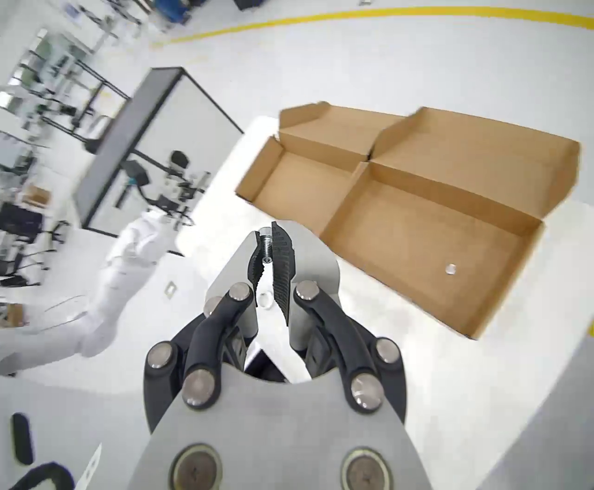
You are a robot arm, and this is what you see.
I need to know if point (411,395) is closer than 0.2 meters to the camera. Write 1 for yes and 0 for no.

0

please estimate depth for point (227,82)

2.41 meters

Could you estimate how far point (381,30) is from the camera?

1.56 meters

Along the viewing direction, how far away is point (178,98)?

0.86 meters

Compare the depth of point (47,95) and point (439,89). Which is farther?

point (47,95)

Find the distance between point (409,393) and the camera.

0.38 meters

